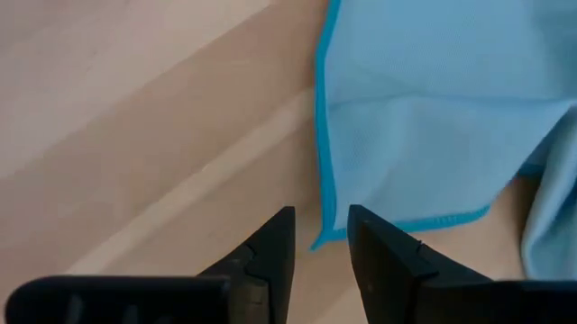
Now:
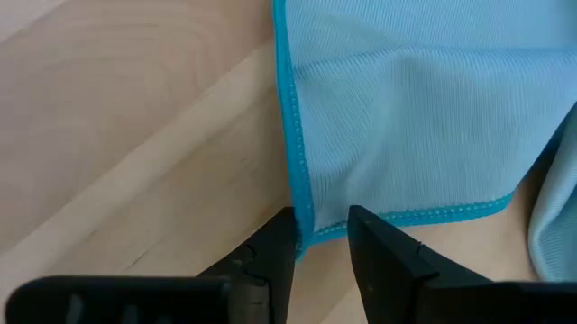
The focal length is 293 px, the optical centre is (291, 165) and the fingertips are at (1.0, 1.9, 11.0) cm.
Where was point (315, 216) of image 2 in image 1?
[336, 217]
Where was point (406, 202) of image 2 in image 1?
[409, 210]
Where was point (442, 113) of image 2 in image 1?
[439, 144]
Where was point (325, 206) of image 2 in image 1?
[342, 209]
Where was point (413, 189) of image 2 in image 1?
[416, 200]
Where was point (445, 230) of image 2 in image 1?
[450, 236]
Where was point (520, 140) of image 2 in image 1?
[500, 162]
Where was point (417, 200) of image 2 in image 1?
[419, 209]
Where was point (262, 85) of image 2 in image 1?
[302, 119]
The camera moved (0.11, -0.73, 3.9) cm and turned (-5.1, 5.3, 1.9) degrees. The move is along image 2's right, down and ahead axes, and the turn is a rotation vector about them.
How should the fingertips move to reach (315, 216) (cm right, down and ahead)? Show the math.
Same point in image 1: (336, 217)
Lens distortion: small
Corrected for the turn = (336, 217) rotated by (5.1, -5.3, -1.9) degrees = (309, 189)
Disparity in y = 189 - 216 = -27 px
Pixels from centre = 189 - 165 = 24 px
Depth = (focal length · move down - pixels from centre · move ahead) / disparity = (293 · (-0.73) - 24 · 3.9) / (-27) = (-213.89 - 93.6) / (-27) = -307.49 / (-27) = 11.4 cm
Right of the camera = (x - centre x) · depth / focal length = (315 - 291) · 11.4 / 293 = 0.9 cm
Down from the camera = (y - centre y) · depth / focal length = (216 - 165) · 11.4 / 293 = 2.0 cm
From the fingertips = (right, down, depth) - fingertips = (0.9, 2.0, 11.4) - (1.0, 1.9, 11.0) = (-0.1, 0.1, 0.4) cm
Between the fingers? yes
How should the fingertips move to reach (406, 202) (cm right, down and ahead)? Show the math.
Same point in image 1: (409, 210)
Lens distortion: small
Corrected for the turn = (409, 210) rotated by (5.1, -5.3, -1.9) degrees = (379, 179)
Disparity in x = 379 - 406 = -27 px
Pixels from centre = 379 - 291 = 88 px
Depth = (focal length · move right - pixels from centre · move ahead) / disparity = (293 · 0.11 - 88 · 3.9) / (-27) = (32.23 - 343.2) / (-27) = -310.97 / (-27) = 11.5 cm
Right of the camera = (x - centre x) · depth / focal length = (406 - 291) · 11.5 / 293 = 4.5 cm
Down from the camera = (y - centre y) · depth / focal length = (202 - 165) · 11.5 / 293 = 1.5 cm
From the fingertips = (right, down, depth) - fingertips = (4.5, 1.5, 11.5) - (1.0, 1.9, 11.0) = (3.5, -0.4, 0.5) cm
Between the fingers? maybe
